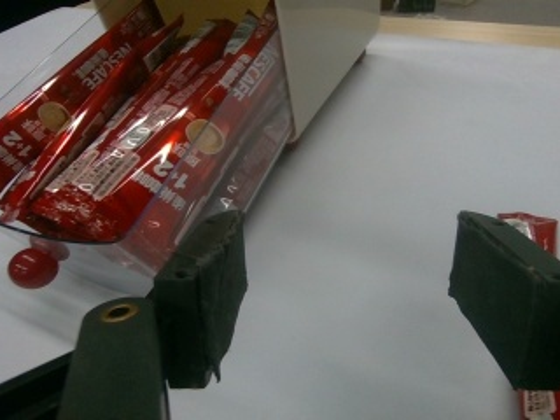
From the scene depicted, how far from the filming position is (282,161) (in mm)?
241

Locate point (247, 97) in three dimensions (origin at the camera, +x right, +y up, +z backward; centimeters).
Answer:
(-1.4, 5.2, -17.6)

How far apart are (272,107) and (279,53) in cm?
2.6

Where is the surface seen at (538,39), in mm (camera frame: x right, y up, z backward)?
(223, 148, -307)

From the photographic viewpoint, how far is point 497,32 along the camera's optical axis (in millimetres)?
324

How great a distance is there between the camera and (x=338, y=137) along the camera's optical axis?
250mm

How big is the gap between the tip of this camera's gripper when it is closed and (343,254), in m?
0.078

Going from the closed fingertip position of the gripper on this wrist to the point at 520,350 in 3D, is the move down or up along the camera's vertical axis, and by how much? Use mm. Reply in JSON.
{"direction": "down", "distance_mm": 20}

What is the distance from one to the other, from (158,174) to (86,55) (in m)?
0.116

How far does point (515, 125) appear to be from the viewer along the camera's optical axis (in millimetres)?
232

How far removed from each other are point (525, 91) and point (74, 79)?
28.8 centimetres

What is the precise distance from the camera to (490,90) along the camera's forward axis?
262mm

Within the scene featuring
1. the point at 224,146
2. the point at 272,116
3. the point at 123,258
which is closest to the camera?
the point at 123,258

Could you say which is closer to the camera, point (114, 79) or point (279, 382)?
point (279, 382)

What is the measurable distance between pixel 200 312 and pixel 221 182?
0.359 feet

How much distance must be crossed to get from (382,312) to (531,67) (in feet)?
0.794

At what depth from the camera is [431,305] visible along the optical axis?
16.1cm

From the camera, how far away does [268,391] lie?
0.149 metres

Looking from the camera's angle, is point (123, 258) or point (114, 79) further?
point (114, 79)

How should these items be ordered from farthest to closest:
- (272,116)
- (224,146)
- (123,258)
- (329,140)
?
(329,140), (272,116), (224,146), (123,258)

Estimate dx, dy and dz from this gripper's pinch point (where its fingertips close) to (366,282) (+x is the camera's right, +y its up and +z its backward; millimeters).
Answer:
(21, -27, -62)

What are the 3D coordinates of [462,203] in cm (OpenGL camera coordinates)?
(9.8, 0.3, -19.5)

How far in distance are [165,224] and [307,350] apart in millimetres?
76

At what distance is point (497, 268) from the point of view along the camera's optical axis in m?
0.076

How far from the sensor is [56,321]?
189mm

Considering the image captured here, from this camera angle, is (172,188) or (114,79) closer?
(172,188)

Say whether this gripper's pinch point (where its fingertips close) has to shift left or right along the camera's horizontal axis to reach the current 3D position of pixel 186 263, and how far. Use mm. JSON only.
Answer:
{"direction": "left", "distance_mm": 37}
